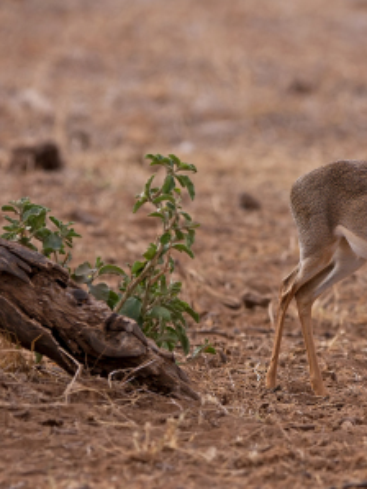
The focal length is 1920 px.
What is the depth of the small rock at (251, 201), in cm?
2082.0
